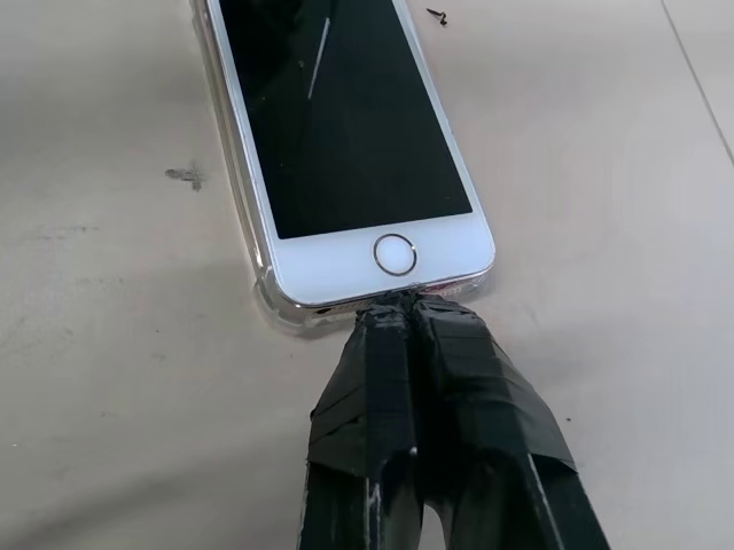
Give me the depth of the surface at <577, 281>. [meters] about 0.131 meters
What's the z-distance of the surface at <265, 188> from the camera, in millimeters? about 104 millimeters
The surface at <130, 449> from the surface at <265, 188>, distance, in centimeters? about 6.1 centimeters
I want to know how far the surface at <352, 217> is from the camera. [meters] about 0.107 meters
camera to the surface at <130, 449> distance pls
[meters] about 0.087 meters
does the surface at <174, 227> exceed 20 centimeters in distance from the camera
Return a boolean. false
